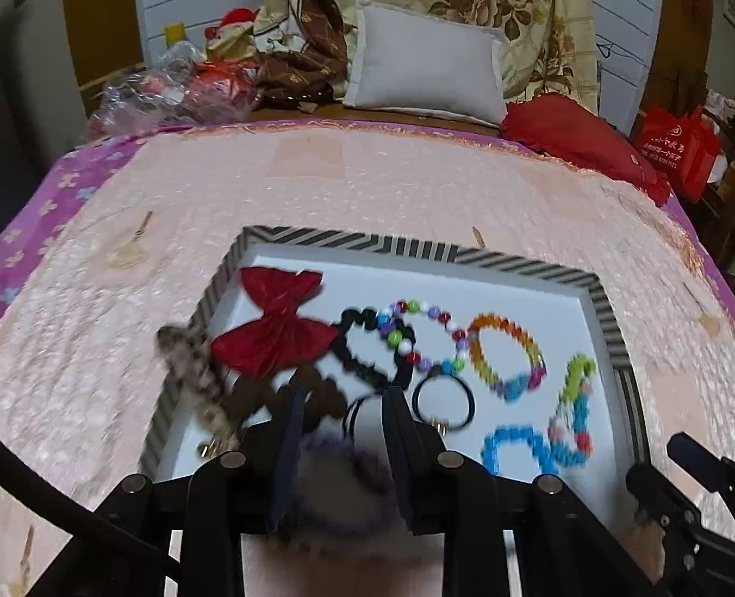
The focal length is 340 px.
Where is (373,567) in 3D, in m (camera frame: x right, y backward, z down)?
(0.006, -0.144, 0.152)

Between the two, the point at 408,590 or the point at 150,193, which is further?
the point at 150,193

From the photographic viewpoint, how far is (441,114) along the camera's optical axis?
694mm

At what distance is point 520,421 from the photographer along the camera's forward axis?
0.679 feet

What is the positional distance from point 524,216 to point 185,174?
457 millimetres

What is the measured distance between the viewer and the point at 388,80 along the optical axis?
67.3cm

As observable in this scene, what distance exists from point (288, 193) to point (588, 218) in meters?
0.406

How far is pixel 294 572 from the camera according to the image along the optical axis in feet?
0.455

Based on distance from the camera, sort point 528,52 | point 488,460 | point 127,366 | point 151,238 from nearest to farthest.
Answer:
point 488,460
point 127,366
point 151,238
point 528,52

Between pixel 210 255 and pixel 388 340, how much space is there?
0.191 metres

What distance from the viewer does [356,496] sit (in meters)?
0.171

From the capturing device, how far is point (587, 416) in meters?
0.208

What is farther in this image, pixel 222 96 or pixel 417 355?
pixel 222 96

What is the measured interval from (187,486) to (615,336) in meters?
0.300

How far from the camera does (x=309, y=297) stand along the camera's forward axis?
0.264 m

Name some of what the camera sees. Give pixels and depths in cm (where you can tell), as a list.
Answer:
- multicoloured bead bracelet (425,333)
- green-blue bracelet (574,403)
- red bow (278,322): 22.3 cm
- red cushion (583,142): 52.1 cm
- white pillow (425,72): 66.6 cm
- blue bracelet (512,449)

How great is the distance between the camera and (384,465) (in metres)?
0.184

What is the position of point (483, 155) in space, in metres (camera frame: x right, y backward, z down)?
(0.187, -0.477, -0.228)
